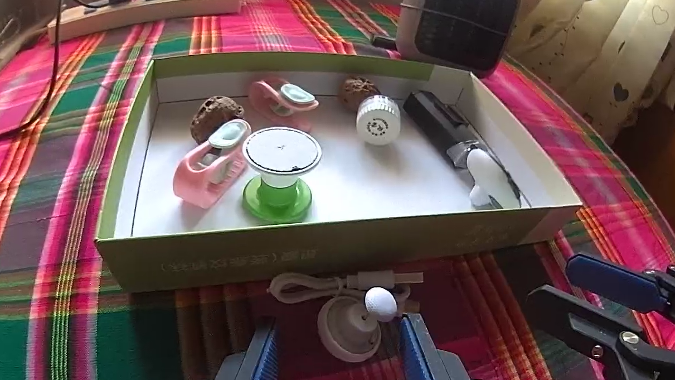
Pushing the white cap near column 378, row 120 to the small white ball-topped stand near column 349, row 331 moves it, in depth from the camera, closer
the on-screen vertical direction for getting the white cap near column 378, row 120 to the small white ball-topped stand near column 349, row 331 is down
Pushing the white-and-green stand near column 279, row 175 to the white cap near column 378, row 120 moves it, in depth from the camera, farther
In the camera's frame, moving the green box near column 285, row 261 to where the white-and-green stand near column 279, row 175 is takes 0.1 in to the left, 1.3 in up and 0.1 in forward.
